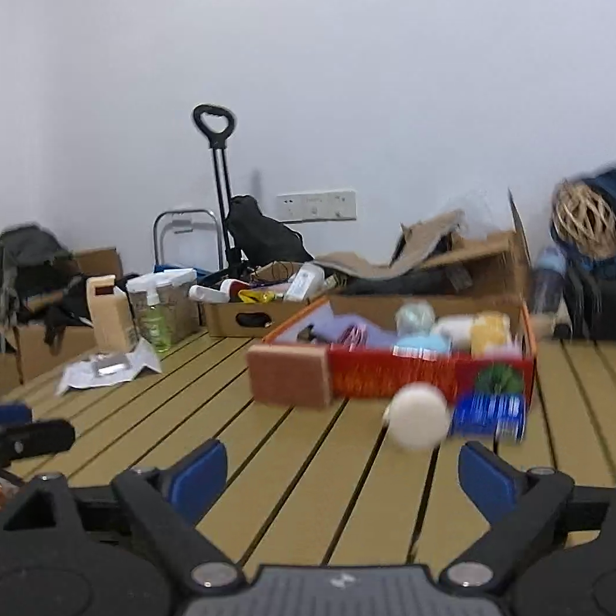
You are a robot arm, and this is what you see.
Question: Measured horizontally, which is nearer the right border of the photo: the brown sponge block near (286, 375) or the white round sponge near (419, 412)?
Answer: The white round sponge.

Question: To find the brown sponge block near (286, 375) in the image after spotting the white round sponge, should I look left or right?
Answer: Left.

